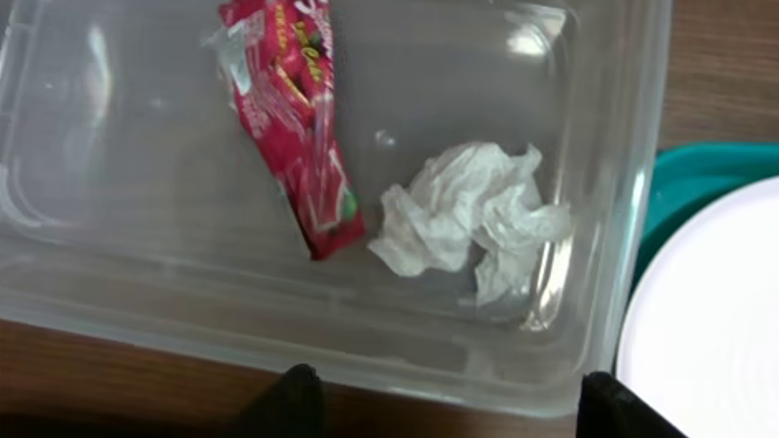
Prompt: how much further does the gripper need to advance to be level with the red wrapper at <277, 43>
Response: 17.6 cm.

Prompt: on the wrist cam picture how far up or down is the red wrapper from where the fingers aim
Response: Up by 3.1 cm.

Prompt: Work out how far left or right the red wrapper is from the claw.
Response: Left by 7.8 cm.

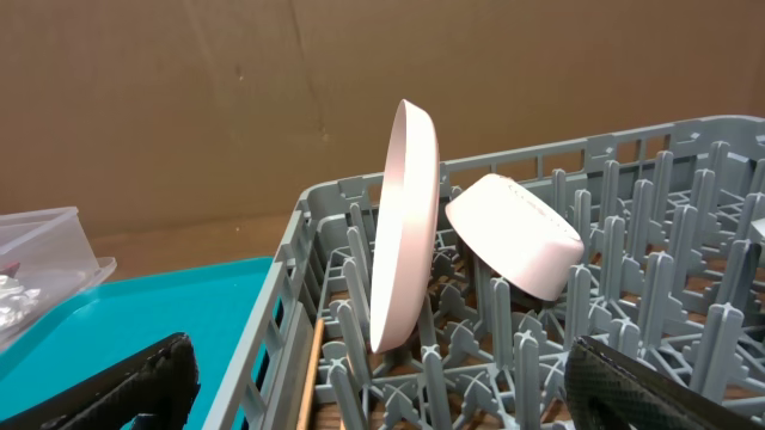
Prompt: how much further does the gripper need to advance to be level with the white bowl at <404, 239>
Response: 10.9 cm.

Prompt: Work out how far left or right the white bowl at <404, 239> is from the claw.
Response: Right by 1.3 cm.

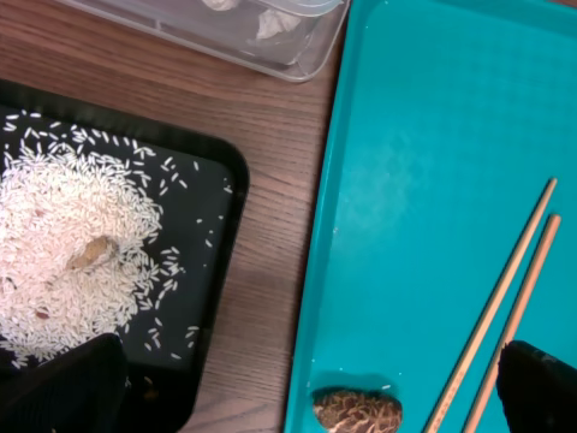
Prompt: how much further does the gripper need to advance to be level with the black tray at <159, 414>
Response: 9.9 cm.

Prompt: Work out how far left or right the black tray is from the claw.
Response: Left by 10.0 cm.

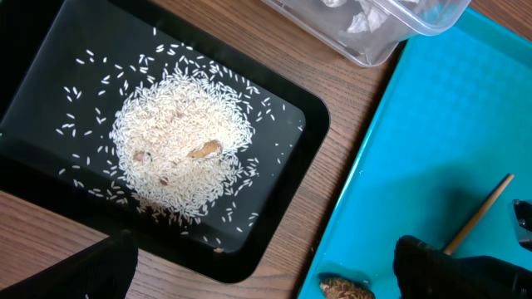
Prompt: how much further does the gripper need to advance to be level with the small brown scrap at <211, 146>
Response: 16.0 cm.

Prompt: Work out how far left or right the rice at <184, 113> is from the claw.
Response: Left by 7.7 cm.

